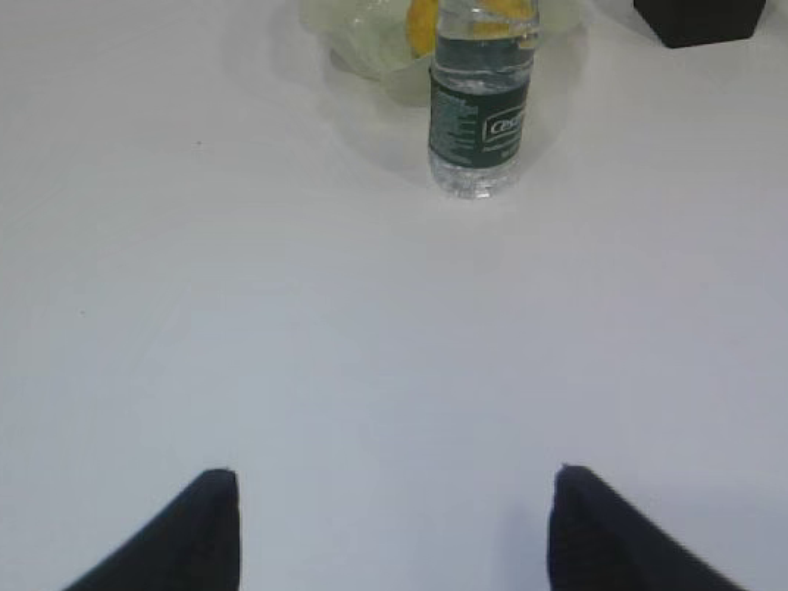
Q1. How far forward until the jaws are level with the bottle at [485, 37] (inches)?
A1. 13 inches

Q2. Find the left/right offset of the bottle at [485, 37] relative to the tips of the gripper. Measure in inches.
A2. 2 inches right

